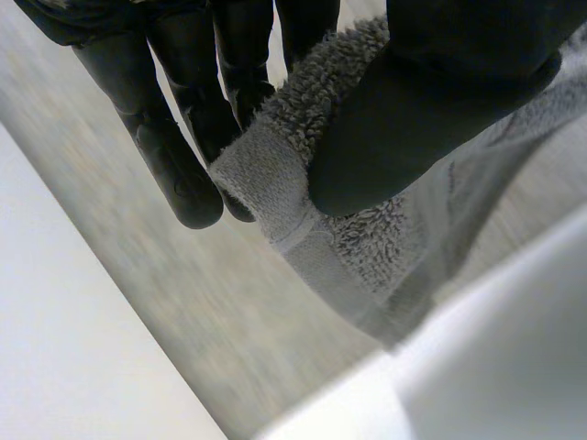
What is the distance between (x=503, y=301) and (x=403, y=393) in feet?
0.690

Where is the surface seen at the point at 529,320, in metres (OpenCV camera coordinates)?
(0.318, 0.132, 0.482)

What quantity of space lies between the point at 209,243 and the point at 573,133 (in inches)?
23.97

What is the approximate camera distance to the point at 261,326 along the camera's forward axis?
0.578 metres

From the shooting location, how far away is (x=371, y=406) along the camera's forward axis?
20.24 inches

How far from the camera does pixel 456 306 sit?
0.575m

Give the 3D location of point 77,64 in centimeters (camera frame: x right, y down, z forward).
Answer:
(-35.0, -25.6, 57.6)

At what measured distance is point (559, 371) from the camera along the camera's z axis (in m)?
0.394

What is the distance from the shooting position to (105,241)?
22.87 inches

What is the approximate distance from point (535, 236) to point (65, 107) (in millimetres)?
789

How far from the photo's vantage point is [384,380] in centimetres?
55.1

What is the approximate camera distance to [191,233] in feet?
1.894

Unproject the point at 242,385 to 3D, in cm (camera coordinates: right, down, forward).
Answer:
(-8.4, 26.3, 58.0)

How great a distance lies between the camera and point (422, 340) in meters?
0.579

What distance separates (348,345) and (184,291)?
27.7 centimetres

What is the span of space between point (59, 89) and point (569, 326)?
0.808m

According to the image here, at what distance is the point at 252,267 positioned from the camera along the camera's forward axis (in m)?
0.577

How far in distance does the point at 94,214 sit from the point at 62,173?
8.5 centimetres
